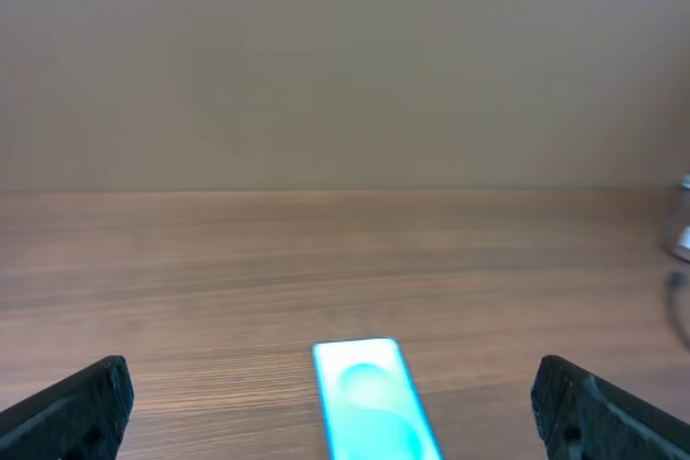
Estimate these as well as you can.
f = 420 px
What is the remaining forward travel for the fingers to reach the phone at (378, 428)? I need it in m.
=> 0.119
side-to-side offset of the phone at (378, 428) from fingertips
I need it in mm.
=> 29 to the right
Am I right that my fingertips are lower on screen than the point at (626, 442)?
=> no
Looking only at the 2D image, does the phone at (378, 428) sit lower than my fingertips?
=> yes
